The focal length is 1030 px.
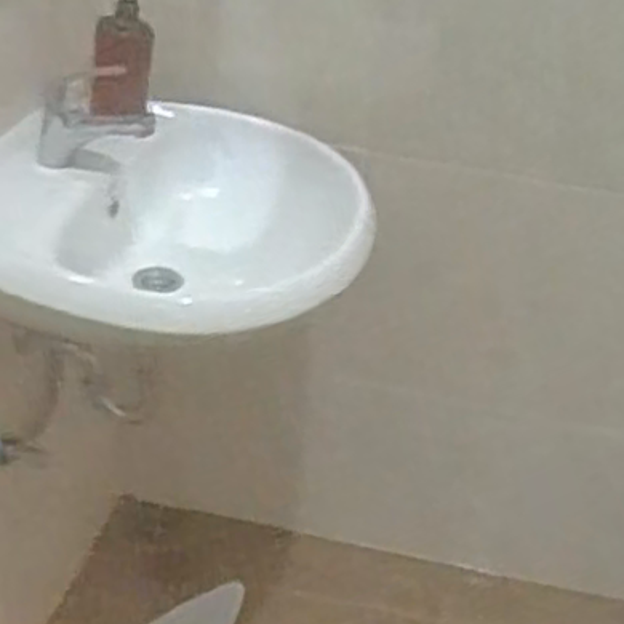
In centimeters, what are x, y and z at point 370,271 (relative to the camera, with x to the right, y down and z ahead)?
(9.4, -6.5, 164.7)

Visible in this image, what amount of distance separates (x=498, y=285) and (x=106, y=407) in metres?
0.64

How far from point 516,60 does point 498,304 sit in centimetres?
38.0

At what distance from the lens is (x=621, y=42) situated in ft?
4.78

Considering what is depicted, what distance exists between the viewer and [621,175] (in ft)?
5.03

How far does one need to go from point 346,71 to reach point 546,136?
0.31 m

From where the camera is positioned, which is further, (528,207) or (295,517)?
(295,517)

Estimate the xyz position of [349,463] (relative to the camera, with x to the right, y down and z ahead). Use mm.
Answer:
(66, 263, 1773)

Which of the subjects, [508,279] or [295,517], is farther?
[295,517]

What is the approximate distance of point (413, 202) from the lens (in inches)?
62.26

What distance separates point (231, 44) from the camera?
4.985 feet

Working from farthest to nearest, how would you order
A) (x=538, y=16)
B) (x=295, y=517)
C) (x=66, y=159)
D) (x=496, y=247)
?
(x=295, y=517), (x=496, y=247), (x=538, y=16), (x=66, y=159)

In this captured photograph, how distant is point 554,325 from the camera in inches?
64.19

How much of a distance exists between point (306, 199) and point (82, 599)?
0.79 m

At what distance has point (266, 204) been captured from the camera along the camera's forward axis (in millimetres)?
1385

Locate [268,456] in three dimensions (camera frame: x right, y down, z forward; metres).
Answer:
(-0.075, 0.248, 1.753)

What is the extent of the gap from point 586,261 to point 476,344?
0.22 meters

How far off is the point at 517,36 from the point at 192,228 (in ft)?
1.75

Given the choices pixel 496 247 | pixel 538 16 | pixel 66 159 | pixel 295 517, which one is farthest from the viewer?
pixel 295 517

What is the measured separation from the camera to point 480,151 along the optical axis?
1.54m

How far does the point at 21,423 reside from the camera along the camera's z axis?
1.40m

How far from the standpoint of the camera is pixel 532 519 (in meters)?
1.81

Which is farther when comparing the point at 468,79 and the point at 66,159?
the point at 468,79
